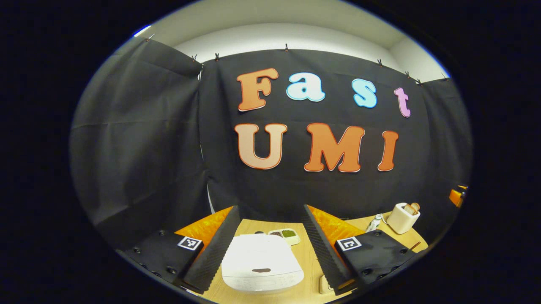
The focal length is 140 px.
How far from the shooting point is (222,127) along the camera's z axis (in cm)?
88.1

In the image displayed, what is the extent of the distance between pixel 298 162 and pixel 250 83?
0.662 meters

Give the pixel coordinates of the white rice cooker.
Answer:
(262, 268)

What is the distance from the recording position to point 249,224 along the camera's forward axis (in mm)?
767

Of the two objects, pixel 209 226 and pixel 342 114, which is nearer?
pixel 209 226

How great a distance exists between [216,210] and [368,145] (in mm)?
1252

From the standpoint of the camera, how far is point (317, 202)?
82.0 centimetres

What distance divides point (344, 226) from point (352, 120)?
810mm

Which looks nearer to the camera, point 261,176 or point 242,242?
point 242,242

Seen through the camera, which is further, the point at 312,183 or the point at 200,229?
the point at 312,183

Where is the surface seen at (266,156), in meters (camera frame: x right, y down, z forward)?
(-0.026, 0.017, 0.842)

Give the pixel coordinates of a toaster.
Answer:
(401,218)

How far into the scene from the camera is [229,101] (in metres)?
0.829

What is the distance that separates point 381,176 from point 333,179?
0.389 m

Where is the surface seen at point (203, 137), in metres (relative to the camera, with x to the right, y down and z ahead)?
(-0.482, -0.139, 0.881)

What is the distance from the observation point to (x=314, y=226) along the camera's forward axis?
10.1cm

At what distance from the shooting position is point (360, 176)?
29.01 inches

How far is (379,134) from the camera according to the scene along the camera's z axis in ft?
2.197

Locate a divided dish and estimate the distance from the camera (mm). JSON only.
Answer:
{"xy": [284, 234], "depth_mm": 650}

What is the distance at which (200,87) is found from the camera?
32.34 inches
